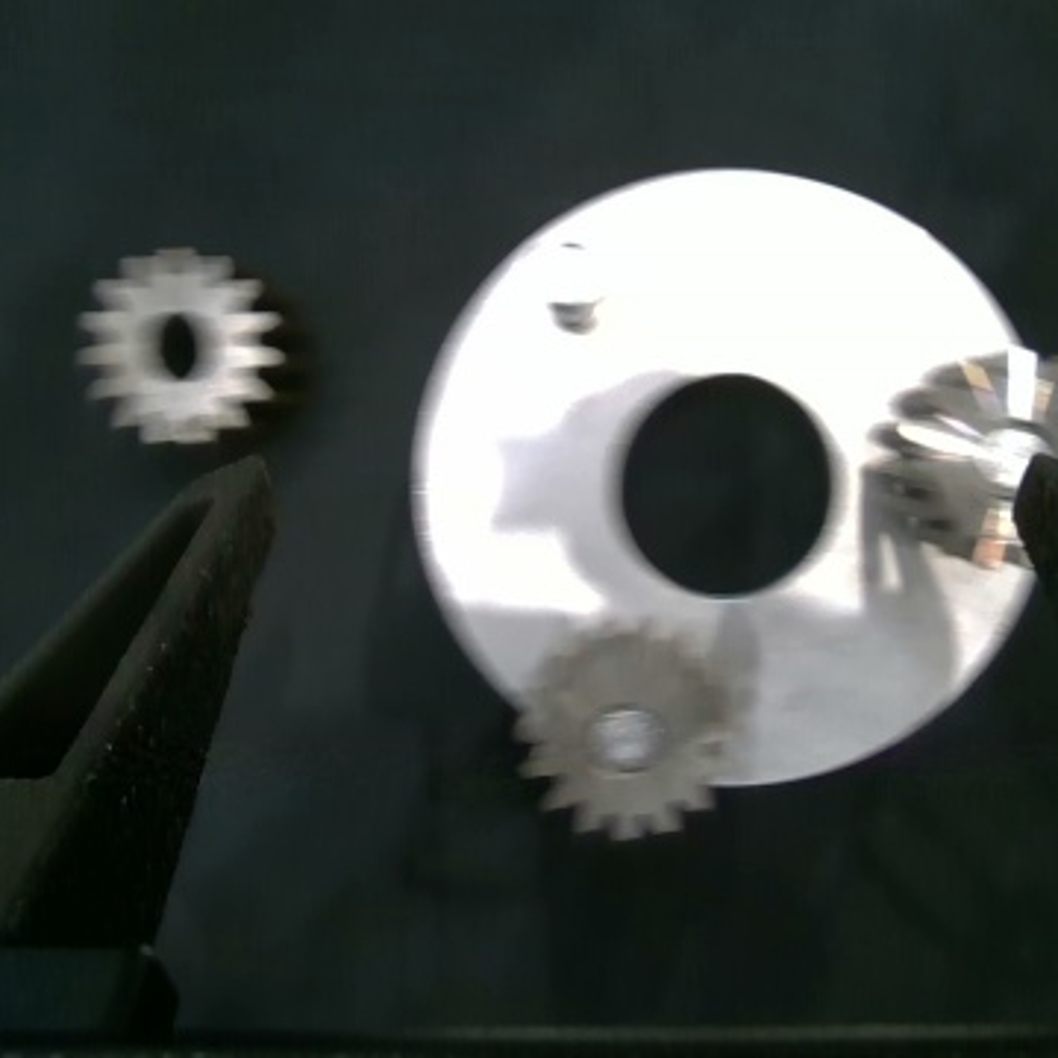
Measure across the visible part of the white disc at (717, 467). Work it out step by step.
Actual size ≈ 13.4 cm
Endpoints: (699, 174), (737, 782)
Apparent size = √((737 - 699)² + (782 - 174)²) = 609 px
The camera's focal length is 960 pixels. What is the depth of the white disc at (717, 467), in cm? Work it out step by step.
Depth = focal length × actual size / apparent size = 960 × 13.4 / 609 = 21.1 cm
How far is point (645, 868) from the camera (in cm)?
22.7
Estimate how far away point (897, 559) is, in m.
0.207
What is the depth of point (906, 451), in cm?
19.7
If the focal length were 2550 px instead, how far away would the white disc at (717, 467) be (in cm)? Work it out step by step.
Depth = focal length × actual size / apparent size = 2550 × 13.4 / 609 = 56.1 cm
